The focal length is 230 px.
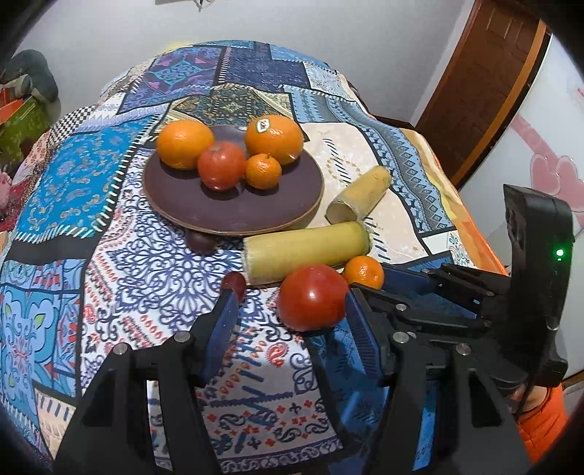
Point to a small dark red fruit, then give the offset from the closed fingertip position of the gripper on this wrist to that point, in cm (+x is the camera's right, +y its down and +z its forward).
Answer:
(235, 283), offset (-3.8, -0.3, 1.5)

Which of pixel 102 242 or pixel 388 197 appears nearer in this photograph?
pixel 102 242

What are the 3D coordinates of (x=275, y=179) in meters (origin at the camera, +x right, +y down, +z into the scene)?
(-0.017, -0.055, 0.216)

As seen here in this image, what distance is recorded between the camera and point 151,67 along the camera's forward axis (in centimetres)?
35.4

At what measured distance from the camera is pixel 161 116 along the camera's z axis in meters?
0.289

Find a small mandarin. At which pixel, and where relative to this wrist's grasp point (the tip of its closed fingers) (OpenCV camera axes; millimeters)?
(263, 170), offset (-28, -97, 77)

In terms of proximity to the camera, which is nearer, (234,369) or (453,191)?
(234,369)

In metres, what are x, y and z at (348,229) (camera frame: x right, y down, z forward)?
(0.047, -0.005, 0.186)

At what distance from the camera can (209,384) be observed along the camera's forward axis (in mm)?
101

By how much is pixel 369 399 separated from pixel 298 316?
7.7 centimetres

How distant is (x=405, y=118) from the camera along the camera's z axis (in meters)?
1.899

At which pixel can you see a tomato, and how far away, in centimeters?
[222,165], 18.4 centimeters

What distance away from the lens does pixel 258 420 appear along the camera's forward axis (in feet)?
0.307

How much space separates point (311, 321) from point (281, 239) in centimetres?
6.4

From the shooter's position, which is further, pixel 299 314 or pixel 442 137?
pixel 442 137

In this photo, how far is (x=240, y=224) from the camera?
18.4cm

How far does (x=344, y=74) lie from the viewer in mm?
1336

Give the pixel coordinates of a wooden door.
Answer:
(482, 73)

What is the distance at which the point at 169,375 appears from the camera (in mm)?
54

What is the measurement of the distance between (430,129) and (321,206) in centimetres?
219.8

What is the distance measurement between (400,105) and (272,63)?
1.865 metres

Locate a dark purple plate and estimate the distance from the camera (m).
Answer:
(175, 204), 0.179 m
